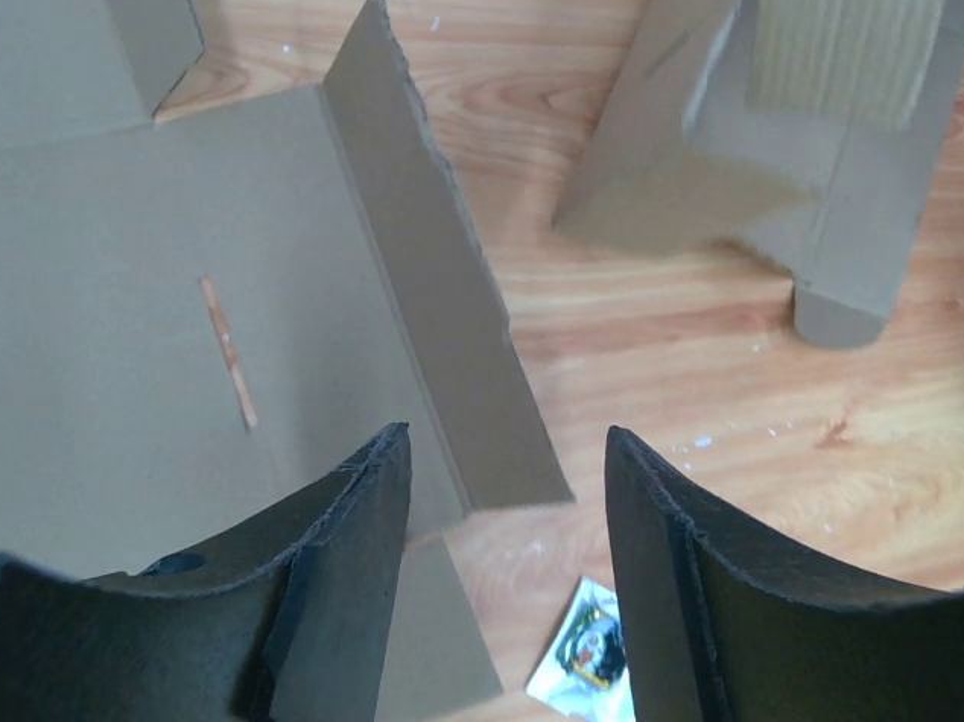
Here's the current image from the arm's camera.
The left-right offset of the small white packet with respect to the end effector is 2.8 centimeters right.
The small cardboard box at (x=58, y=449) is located 17.0 centimeters from the end effector's fingertips.
